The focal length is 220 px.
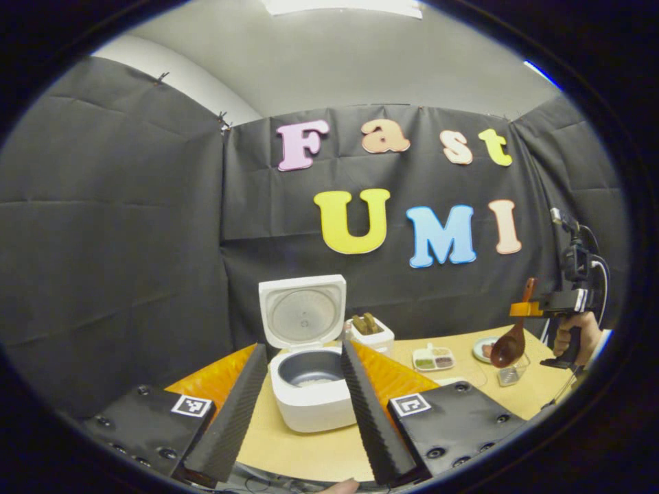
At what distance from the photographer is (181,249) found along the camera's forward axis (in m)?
0.82

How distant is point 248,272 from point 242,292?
5.33 inches

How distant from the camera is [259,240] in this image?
1100 millimetres

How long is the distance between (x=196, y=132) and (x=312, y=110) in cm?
72.9

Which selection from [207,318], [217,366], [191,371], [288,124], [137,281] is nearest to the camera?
[217,366]

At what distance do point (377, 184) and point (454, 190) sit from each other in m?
0.41

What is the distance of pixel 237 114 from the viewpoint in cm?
216.6

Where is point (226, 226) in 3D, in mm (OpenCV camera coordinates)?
(-575, -133, 1125)

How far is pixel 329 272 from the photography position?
106.3 centimetres

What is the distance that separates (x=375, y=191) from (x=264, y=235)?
24.29 inches

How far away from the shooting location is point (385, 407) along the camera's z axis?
0.07m

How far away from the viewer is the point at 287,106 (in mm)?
2546

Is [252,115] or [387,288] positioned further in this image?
[252,115]

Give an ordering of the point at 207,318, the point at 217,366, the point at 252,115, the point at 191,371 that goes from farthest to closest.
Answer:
the point at 252,115, the point at 207,318, the point at 191,371, the point at 217,366

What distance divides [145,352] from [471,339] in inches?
54.14

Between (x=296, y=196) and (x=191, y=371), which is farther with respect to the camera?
(x=296, y=196)

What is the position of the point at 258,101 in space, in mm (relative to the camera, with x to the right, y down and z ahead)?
(-940, -2419, 2396)

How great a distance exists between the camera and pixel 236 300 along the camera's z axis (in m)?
1.10

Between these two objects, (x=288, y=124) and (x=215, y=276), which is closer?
(x=215, y=276)

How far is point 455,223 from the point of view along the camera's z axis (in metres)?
0.97

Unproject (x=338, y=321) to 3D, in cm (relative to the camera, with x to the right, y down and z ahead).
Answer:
(3.5, 27.3, 67.2)

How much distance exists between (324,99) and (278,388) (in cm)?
335.6

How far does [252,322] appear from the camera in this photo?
1100 mm
